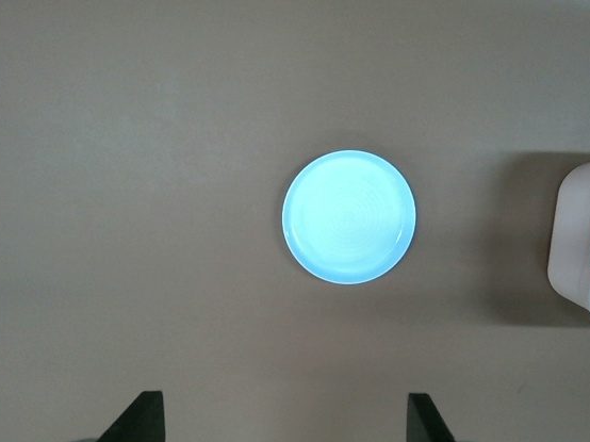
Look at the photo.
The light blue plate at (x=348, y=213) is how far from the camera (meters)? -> Approximately 0.586 m
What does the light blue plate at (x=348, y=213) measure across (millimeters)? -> Approximately 186 mm
